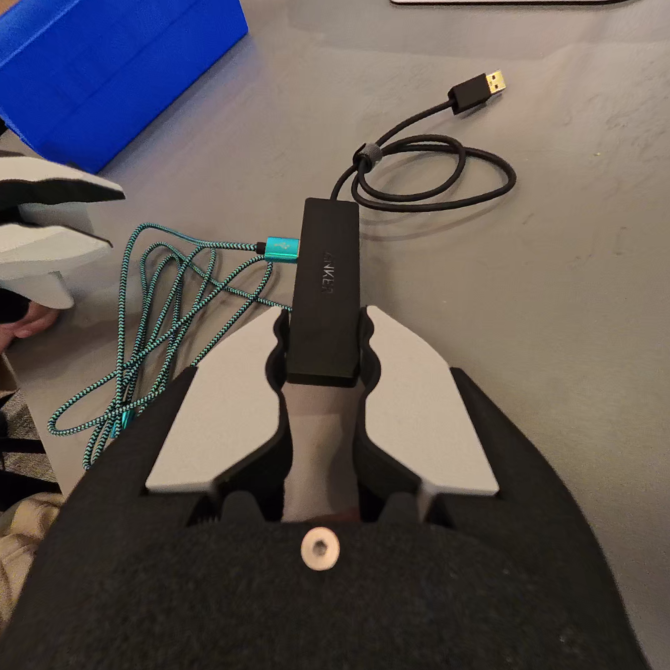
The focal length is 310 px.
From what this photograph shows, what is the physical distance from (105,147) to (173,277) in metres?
0.231

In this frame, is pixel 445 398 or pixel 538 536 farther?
pixel 445 398

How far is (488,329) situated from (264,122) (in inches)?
10.95

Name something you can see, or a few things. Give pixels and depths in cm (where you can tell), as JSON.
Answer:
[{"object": "teal-and-black braided cable", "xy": [162, 325]}, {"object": "free USB plug", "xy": [474, 91], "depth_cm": 21.2}, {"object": "teal plug", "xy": [282, 249], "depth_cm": 15.7}, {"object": "black USB hub", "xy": [324, 285], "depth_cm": 14.3}, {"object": "grey desk", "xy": [534, 325], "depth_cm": 15.3}]

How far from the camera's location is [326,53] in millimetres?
310

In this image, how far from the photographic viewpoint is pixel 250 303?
200 millimetres

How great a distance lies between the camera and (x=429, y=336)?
0.164 meters

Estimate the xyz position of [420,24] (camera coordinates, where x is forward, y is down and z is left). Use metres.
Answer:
(0.283, -0.279, -0.076)

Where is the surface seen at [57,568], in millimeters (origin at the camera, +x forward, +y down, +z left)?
(48, 38, 45)

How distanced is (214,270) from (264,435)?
188 mm

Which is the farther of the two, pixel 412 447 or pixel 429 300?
pixel 429 300

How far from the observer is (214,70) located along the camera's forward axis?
14.49 inches

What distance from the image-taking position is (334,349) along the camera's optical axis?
0.129m

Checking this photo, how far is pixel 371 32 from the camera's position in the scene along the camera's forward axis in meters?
0.302

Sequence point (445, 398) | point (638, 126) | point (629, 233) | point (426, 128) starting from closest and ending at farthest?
point (445, 398)
point (629, 233)
point (638, 126)
point (426, 128)

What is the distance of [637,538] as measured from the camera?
11.4 centimetres

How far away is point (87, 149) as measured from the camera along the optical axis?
32.5 cm

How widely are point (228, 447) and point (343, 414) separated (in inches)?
3.79
